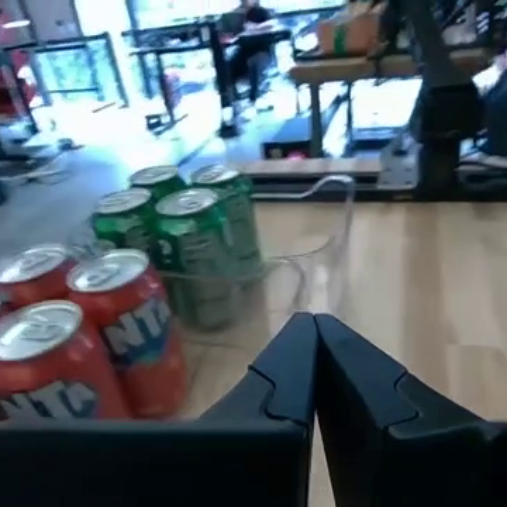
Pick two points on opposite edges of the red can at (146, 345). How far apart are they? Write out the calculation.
Real size ≈ 13.3 cm
Edges: (98, 258), (180, 406)
Size in the image = √((180 - 98)² + (406 - 258)²) = 169 px
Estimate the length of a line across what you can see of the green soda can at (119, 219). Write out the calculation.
Real size ≈ 5.5 cm
Edges: (92, 218), (154, 221)
Size in the image = √((154 - 92)² + (221 - 218)²) = 62 px
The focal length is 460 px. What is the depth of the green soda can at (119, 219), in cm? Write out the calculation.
Distance from the camera = focal length · real size / size in the image = 460 · 5.5 / 62 = 40.8 cm
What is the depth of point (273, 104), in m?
4.237
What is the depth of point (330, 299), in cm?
47.3
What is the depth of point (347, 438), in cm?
7.6
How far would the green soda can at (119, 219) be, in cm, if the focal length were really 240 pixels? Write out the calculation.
Distance from the camera = focal length · real size / size in the image = 240 · 5.5 / 62 = 21.3 cm
